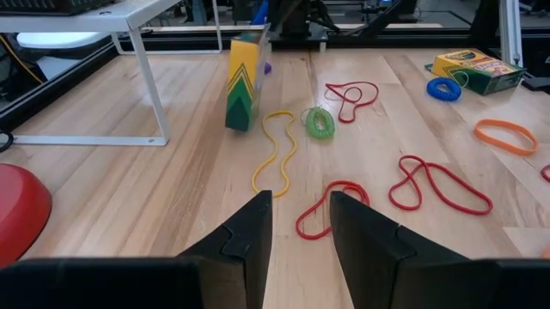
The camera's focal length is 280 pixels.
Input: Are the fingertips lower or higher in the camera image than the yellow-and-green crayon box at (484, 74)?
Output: lower
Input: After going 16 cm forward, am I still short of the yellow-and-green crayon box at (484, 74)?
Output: yes
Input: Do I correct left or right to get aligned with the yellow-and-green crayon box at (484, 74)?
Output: right
